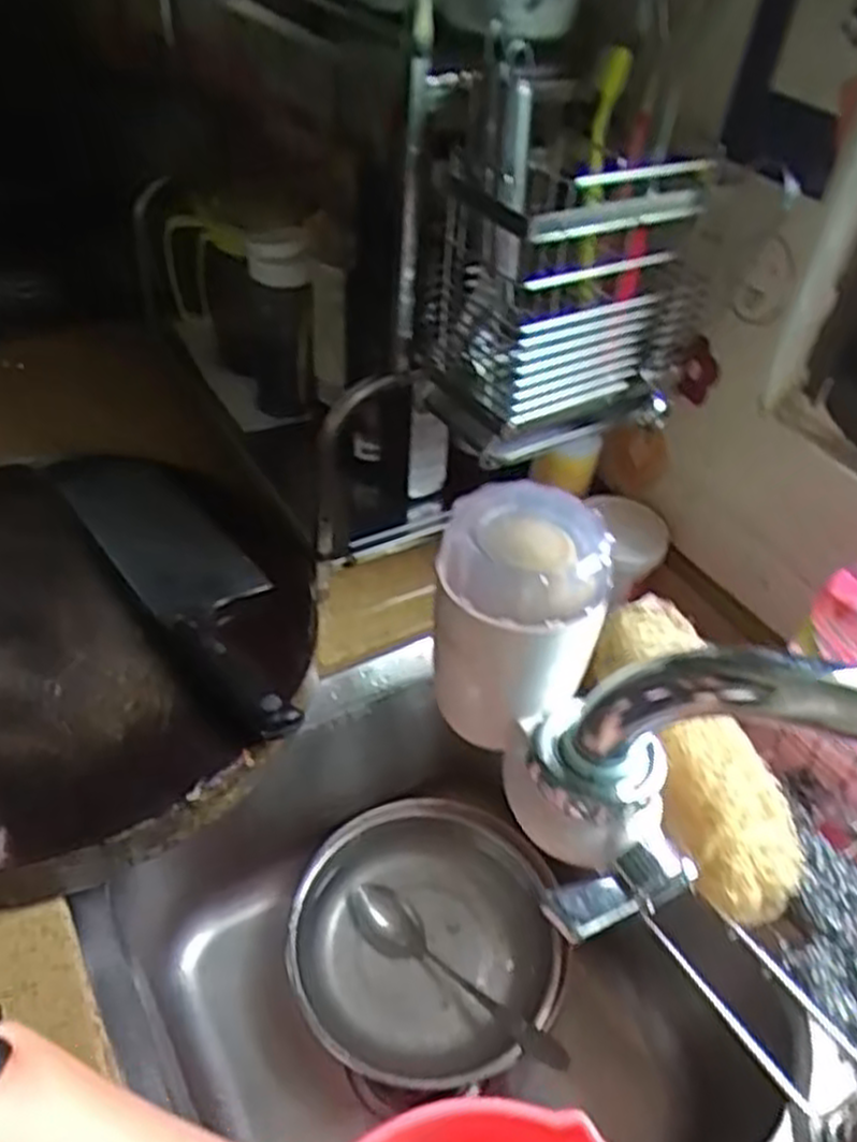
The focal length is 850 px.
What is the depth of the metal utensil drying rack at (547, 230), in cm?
49.3
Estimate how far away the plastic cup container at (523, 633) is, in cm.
33.1
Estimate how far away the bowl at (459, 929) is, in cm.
65.6
